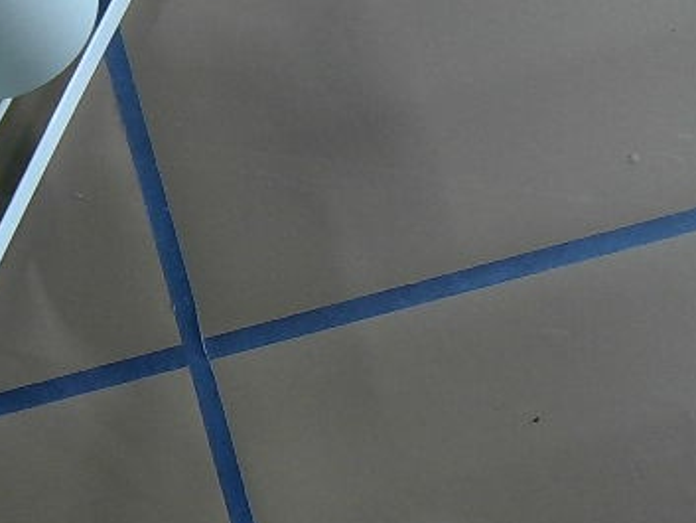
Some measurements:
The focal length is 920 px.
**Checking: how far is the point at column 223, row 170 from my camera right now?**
Its depth is about 0.406 metres.

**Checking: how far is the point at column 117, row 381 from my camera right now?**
Its depth is about 0.402 metres.

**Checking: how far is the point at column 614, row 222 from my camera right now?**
Its depth is about 0.397 metres.

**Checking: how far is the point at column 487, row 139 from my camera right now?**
Its depth is about 0.402 metres.

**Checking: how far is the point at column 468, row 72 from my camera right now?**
Its depth is about 0.404 metres.

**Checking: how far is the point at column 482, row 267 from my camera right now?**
Its depth is about 0.398 metres.

